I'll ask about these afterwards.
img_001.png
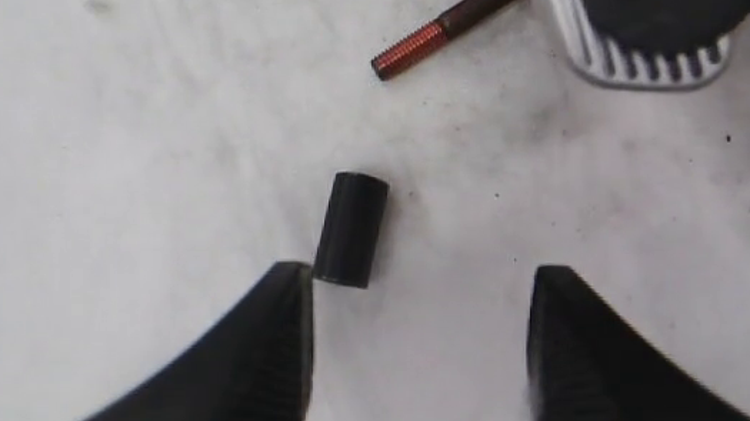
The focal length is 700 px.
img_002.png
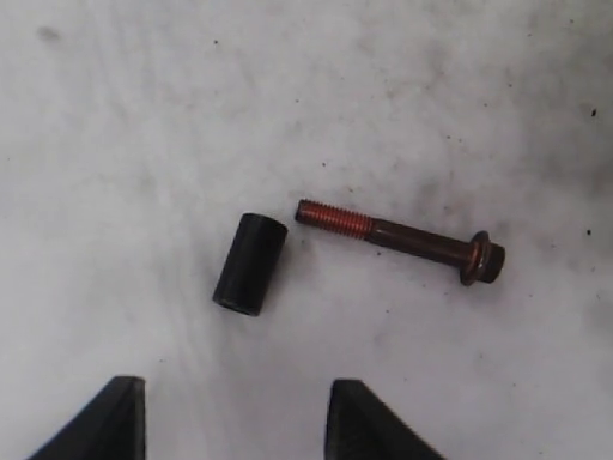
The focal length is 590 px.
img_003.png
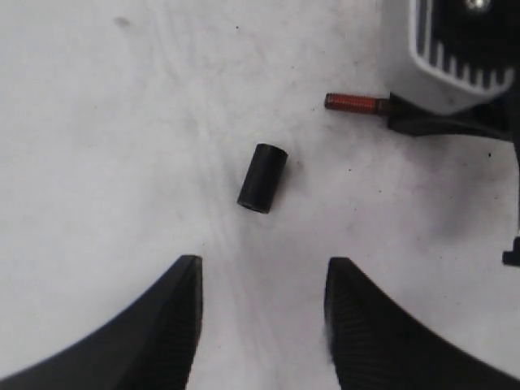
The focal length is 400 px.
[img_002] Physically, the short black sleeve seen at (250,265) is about 1.4 in in length.
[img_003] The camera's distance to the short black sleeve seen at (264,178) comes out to 8.0 in.
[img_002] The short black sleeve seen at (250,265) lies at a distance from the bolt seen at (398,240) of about 2.1 in.
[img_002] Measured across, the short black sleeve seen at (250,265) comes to 0.7 in.
